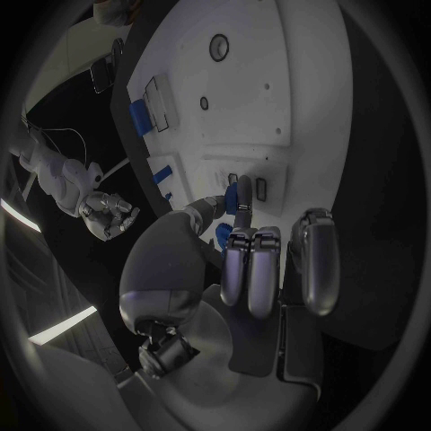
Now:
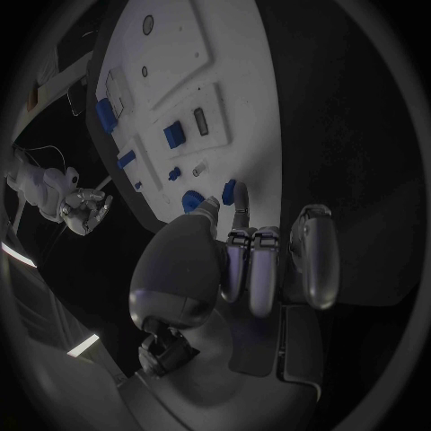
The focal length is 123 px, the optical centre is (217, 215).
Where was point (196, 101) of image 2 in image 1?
[261, 170]
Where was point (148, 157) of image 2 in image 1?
[186, 178]
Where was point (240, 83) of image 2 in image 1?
[307, 176]
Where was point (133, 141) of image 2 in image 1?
[172, 159]
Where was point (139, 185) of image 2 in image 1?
[169, 196]
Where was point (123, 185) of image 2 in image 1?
[145, 181]
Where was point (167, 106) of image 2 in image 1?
[224, 150]
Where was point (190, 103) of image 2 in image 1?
[255, 168]
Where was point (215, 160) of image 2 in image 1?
[262, 217]
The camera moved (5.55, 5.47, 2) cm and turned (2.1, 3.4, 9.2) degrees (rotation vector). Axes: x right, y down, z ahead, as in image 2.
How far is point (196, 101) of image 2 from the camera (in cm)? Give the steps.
In image 1: (261, 170)
Lens distortion: too large to triangulate
Depth ~ 10.4 cm
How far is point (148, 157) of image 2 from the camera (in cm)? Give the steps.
In image 1: (186, 178)
Lens distortion: too large to triangulate
Depth ~ 21.4 cm
